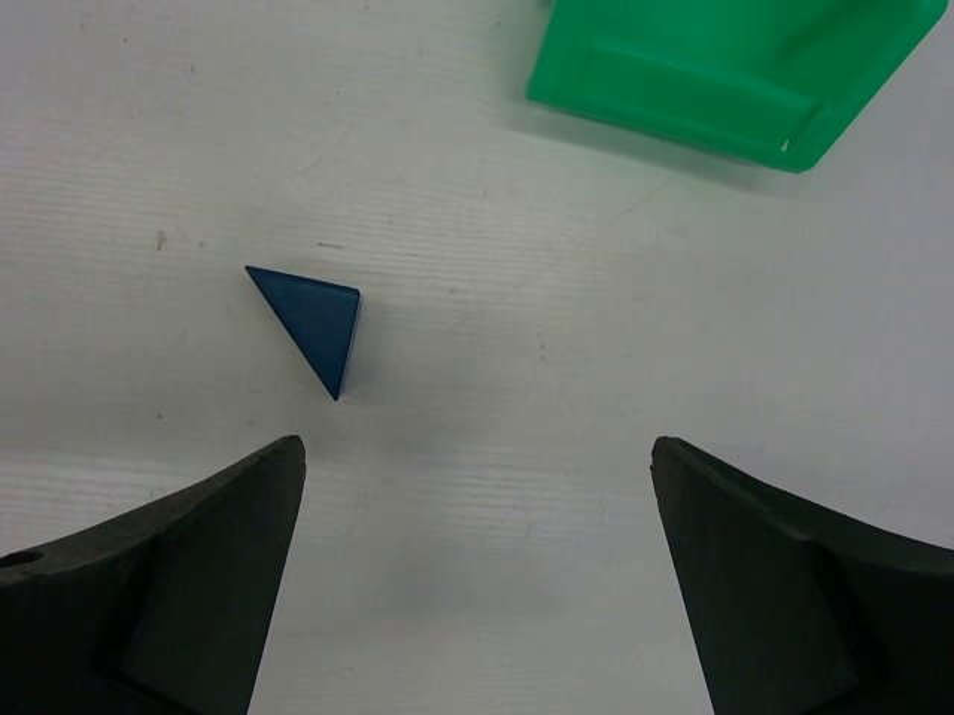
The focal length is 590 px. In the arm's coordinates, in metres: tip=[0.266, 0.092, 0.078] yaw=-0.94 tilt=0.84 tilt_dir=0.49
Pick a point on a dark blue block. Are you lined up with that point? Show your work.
Dark blue block: pixel (316, 312)
Spot straight below the gripper: (451, 399)
Gap right in the image ~ -0.050 m
Gap up in the image ~ 0.034 m
Image right, in the arm's axes = (cos(yaw), sin(yaw)) = (cos(-0.94), sin(-0.94)) = (0.590, -0.808)
Image up, in the arm's axes = (-sin(yaw), cos(yaw)) = (0.808, 0.590)
Move = gap right * image right + gap up * image up = -0.050 * (0.590, -0.808) + 0.034 * (0.808, 0.590) = (-0.002, 0.060) m
Target = tip + move = (0.266, 0.092) + (-0.002, 0.060) = (0.264, 0.152) m
Distance to move = sqrt((-0.002)**2 + 0.060**2) = 0.060 m
Lined up (within 0.02 m)? 0.060 >= 0.02, so no
